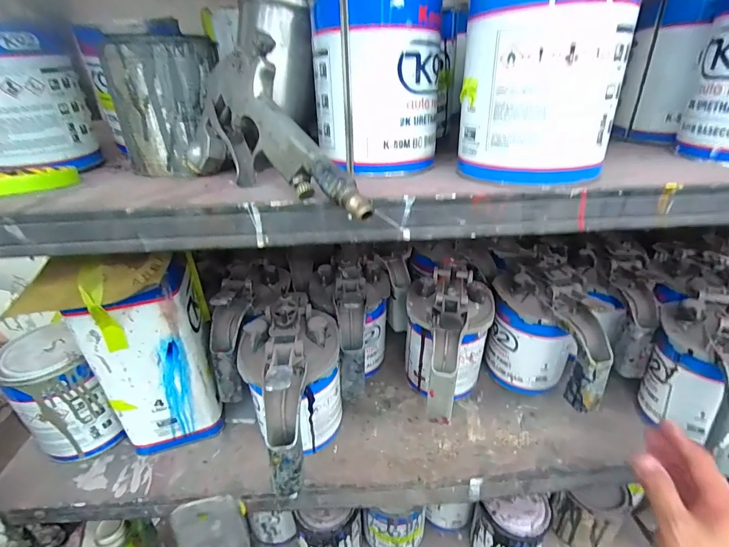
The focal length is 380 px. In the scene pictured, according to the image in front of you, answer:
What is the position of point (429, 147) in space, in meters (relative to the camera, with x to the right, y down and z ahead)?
(0.055, -0.107, 0.321)

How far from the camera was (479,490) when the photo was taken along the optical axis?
1.373ft

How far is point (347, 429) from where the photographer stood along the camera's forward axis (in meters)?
0.485

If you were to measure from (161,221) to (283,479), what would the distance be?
0.251 metres

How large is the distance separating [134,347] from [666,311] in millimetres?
585

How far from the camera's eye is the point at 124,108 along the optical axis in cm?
32.5

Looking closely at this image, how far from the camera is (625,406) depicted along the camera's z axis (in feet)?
1.622

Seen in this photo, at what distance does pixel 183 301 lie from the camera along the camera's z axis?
15.37 inches

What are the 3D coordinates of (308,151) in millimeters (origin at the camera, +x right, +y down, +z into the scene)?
(-34, -75, 231)

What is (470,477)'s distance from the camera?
16.52 inches

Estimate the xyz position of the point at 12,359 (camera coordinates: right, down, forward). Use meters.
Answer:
(-0.373, 0.091, 0.402)

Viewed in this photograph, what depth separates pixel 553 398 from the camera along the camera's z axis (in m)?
0.514

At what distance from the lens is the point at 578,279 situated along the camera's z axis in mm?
457

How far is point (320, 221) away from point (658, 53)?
37.3 cm

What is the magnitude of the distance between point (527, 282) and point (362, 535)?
0.497m

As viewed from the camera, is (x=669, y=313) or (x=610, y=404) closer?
(x=669, y=313)

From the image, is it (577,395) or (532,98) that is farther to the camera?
(577,395)

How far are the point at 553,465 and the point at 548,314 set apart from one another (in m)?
0.168

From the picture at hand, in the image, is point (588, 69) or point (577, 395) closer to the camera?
point (588, 69)

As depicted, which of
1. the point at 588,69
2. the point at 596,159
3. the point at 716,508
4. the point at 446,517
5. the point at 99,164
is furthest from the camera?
the point at 446,517

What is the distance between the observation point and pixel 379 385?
1.757 ft

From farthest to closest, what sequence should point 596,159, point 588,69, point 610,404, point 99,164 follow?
point 610,404, point 99,164, point 596,159, point 588,69

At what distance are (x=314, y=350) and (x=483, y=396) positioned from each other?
26.3 centimetres
